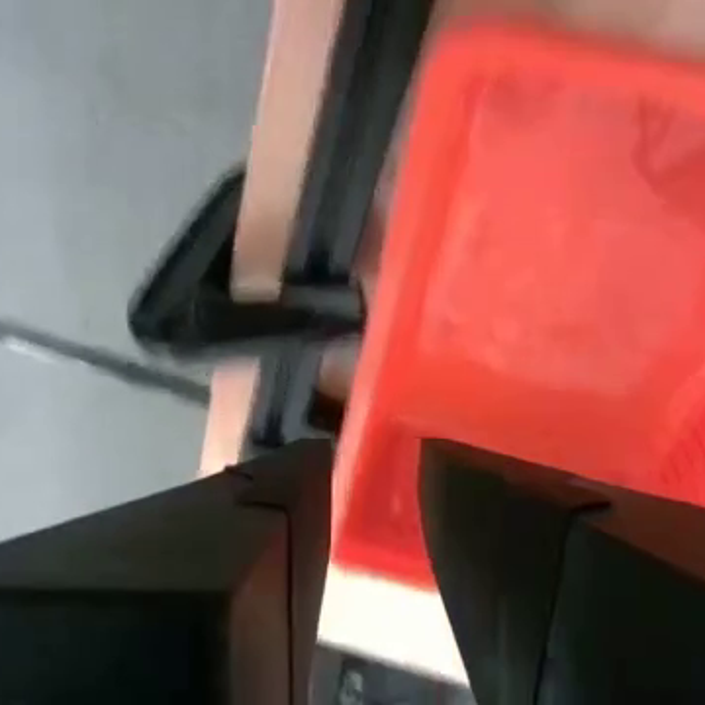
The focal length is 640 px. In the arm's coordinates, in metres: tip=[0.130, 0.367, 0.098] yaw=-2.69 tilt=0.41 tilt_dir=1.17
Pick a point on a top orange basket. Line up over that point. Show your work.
Top orange basket: pixel (629, 294)
Spot straight below the gripper: (460, 235)
Error right in the image ≈ 0.050 m
Error up in the image ≈ -0.013 m
Image right, in the arm's axes = (cos(yaw), sin(yaw)) = (cos(-2.69), sin(-2.69)) = (-0.900, -0.436)
Image up, in the arm's axes = (-sin(yaw), cos(yaw)) = (0.436, -0.900)
Move = error right · image right + error up · image up = 0.050 · (-0.900, -0.436) + (-0.013) · (0.436, -0.900) = (-0.051, -0.010) m
New position = tip + move = (0.130, 0.367) + (-0.051, -0.010) = (0.079, 0.357) m
Distance to move = √((-0.051)² + (-0.010)²) = 0.052 m
Lined up before moving (within 0.02 m)? 0.052 ≥ 0.02, so no
